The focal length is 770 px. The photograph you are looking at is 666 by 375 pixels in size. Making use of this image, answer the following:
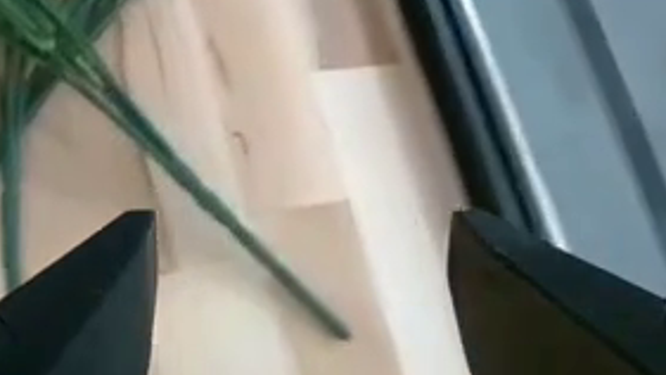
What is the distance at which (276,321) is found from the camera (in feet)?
0.898

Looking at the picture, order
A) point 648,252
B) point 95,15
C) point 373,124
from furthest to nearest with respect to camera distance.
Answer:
point 648,252 > point 373,124 > point 95,15

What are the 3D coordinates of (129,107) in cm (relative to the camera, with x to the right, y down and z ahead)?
(-7.0, -2.7, 25.6)

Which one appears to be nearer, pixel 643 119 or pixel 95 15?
pixel 95 15

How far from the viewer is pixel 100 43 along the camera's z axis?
27.4 cm

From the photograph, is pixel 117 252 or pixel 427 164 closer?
pixel 117 252

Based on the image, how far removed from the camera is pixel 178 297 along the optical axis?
0.261m

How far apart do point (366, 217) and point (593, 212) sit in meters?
1.318

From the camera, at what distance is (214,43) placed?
0.296m

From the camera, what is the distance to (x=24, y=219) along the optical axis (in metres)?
0.244

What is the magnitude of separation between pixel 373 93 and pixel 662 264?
139.1 centimetres

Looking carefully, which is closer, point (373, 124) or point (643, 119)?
point (373, 124)

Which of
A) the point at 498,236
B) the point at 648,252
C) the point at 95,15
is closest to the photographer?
the point at 498,236

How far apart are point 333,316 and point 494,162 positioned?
0.311 ft

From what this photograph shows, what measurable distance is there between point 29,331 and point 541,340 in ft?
0.173

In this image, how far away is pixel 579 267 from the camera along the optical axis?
0.298ft

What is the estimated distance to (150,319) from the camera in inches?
3.77

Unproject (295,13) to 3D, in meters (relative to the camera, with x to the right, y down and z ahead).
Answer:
(-0.016, -0.073, 0.317)

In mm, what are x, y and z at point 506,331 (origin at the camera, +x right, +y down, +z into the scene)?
(20, 16, 94)

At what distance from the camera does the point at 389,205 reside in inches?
12.17

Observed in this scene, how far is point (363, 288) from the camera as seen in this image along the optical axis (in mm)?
293

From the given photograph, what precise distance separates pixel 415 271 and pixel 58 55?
156 millimetres

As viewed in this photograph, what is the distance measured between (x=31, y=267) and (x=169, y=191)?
54 mm
